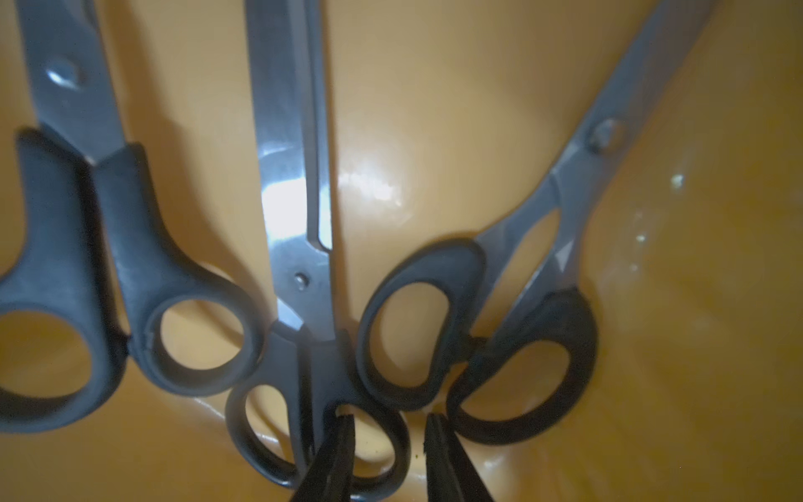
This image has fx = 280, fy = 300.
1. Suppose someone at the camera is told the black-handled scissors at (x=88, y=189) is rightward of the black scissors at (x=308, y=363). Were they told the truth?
No.
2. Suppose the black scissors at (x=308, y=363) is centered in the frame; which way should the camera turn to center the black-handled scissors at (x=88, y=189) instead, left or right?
Left.
